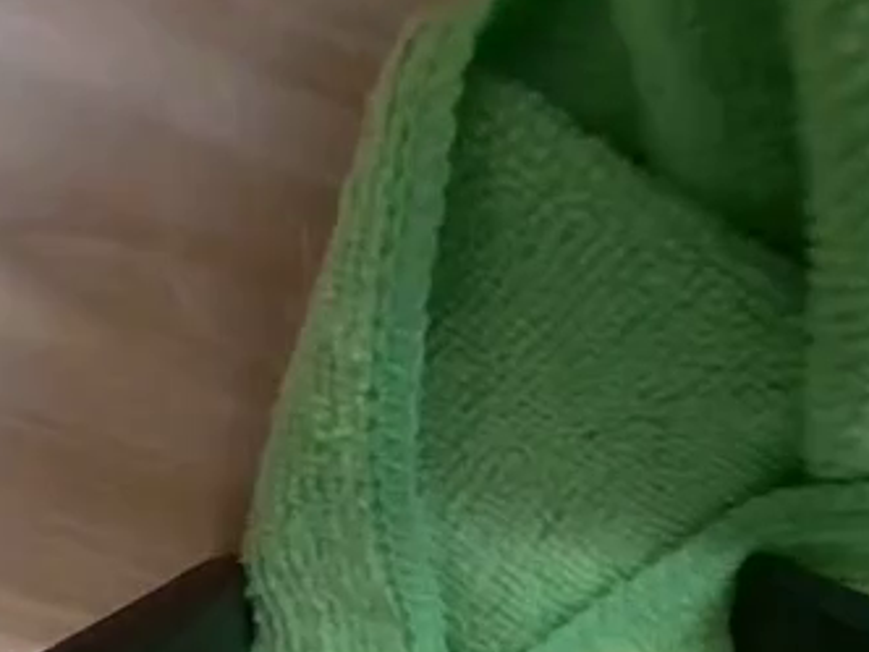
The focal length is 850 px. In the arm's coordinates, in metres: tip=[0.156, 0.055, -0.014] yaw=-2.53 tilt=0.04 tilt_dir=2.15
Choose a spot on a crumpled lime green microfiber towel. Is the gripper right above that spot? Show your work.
Crumpled lime green microfiber towel: at (613, 446)
Where the gripper would land: (501, 592)
Gap right in the image ≈ 0.011 m
Gap up in the image ≈ 0.022 m
Image right, in the arm's axes = (cos(yaw), sin(yaw)) = (cos(-2.53), sin(-2.53)) = (-0.819, -0.574)
Image up, in the arm's axes = (-sin(yaw), cos(yaw)) = (0.574, -0.819)
Move = gap right × image right + gap up × image up = 0.011 × (-0.819, -0.574) + 0.022 × (0.574, -0.819) = (0.004, -0.024) m
Target = tip + move = (0.156, 0.055) + (0.004, -0.024) = (0.160, 0.031) m
Distance to move = √(0.004² + (-0.024)²) = 0.024 m
Lined up (within 0.02 m)? 0.024 ≥ 0.02, so no
